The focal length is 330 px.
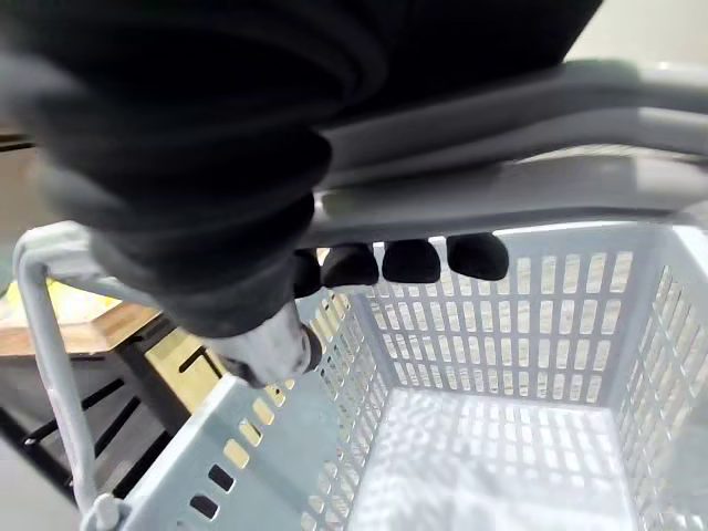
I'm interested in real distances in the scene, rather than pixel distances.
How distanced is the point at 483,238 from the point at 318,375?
0.696ft

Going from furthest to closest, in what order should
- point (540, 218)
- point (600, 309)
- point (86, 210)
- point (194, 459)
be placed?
point (600, 309) > point (194, 459) > point (540, 218) > point (86, 210)

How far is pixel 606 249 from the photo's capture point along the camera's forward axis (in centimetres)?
22.8

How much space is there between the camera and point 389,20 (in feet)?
0.162

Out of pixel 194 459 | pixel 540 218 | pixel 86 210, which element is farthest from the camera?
pixel 194 459

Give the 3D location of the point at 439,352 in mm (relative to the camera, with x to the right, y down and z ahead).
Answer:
(98, 76, 343)

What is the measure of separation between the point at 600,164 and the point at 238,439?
0.214 meters

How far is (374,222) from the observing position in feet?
0.256

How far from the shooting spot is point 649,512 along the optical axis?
0.214 m

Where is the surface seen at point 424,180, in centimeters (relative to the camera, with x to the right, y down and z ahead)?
(1.7, -2.1, 7.3)

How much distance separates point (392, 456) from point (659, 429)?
21.4 centimetres

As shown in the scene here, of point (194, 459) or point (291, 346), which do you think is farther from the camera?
point (194, 459)

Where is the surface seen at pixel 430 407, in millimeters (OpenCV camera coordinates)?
(93, 139, 361)

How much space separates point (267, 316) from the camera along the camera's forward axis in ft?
0.234

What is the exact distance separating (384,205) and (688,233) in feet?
0.695

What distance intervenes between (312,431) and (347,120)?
25.5cm

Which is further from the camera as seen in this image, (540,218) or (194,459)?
(194,459)

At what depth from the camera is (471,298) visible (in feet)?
0.963

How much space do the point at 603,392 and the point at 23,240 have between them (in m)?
0.394

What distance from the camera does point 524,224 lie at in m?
0.075

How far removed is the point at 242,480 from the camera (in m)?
0.201

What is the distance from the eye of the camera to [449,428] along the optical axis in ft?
1.104

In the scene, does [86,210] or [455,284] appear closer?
[86,210]
